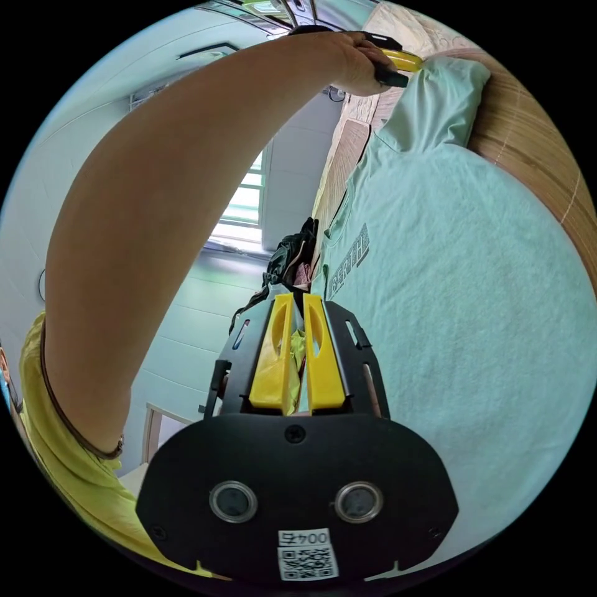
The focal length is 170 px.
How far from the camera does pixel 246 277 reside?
288.9 cm

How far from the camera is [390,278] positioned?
208 millimetres

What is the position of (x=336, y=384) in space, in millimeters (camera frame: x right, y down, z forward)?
(16, 33, 66)

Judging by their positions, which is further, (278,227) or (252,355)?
(278,227)

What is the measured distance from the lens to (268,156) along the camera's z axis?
1599 mm

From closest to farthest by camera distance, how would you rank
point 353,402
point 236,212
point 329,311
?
point 353,402, point 329,311, point 236,212

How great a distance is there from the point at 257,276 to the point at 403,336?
2929 millimetres

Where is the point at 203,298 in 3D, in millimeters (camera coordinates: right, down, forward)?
(-1534, -80, 2569)

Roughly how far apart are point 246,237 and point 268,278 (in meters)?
2.153

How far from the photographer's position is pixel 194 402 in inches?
74.56

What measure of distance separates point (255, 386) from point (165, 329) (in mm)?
2990

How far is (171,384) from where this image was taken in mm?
1912

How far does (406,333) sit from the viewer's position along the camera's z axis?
0.158 m

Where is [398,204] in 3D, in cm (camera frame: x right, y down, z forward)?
(14.3, -14.0, 20.0)

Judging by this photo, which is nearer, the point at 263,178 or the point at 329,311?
the point at 329,311

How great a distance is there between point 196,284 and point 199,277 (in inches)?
5.77

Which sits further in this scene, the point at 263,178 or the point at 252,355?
the point at 263,178

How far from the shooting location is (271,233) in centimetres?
261.3

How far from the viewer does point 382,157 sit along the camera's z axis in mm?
243

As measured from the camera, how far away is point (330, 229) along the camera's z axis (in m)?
0.573

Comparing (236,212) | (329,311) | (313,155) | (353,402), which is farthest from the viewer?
(236,212)

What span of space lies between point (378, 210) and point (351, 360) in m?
0.292

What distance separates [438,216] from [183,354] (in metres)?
2.821
